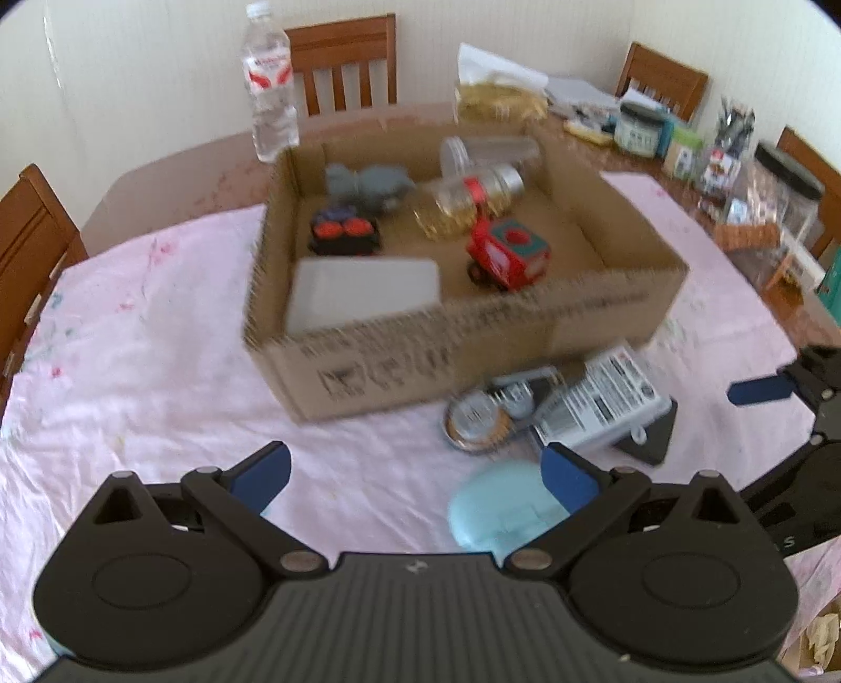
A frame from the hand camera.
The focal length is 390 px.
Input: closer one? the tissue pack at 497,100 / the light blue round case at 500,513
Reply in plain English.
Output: Between the tissue pack at 497,100 and the light blue round case at 500,513, the one closer to the camera is the light blue round case.
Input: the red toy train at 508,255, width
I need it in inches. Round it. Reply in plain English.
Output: From the image, the width of the red toy train at 508,255 is estimated at 2 inches.
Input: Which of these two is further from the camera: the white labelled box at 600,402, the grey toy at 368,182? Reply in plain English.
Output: Measured from the camera, the farther of the white labelled box at 600,402 and the grey toy at 368,182 is the grey toy.
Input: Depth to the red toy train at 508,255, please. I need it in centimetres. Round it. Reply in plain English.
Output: The red toy train at 508,255 lies at roughly 22 centimetres from the camera.
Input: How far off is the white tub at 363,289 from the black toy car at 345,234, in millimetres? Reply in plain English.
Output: The distance separating the black toy car at 345,234 and the white tub at 363,289 is roughly 69 millimetres.
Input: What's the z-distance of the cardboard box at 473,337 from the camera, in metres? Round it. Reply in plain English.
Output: In camera coordinates, the cardboard box at 473,337 has a depth of 0.19 metres.
